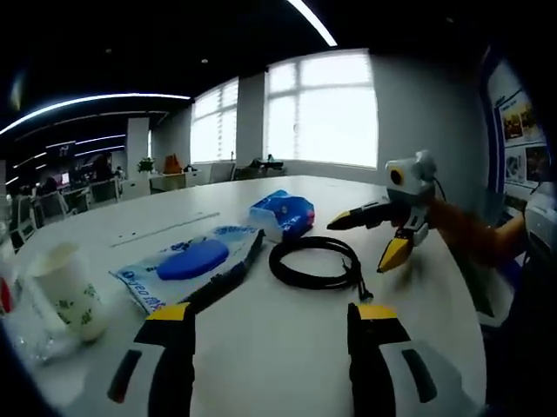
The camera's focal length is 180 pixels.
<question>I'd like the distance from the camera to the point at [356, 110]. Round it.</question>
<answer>About 184 cm.</answer>
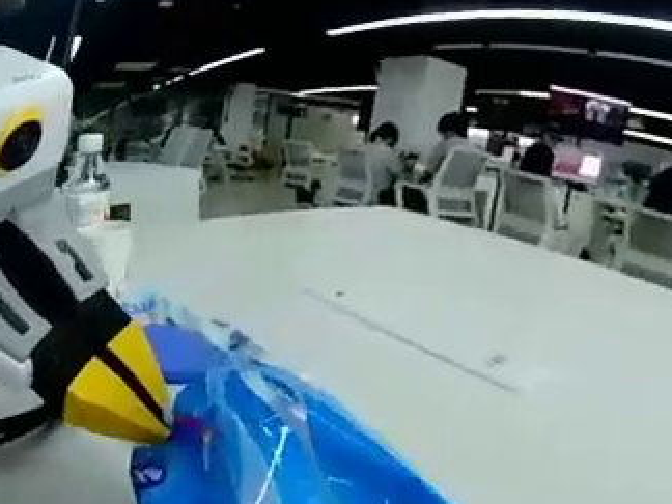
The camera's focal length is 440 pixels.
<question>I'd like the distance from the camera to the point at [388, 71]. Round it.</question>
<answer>About 510 cm.</answer>
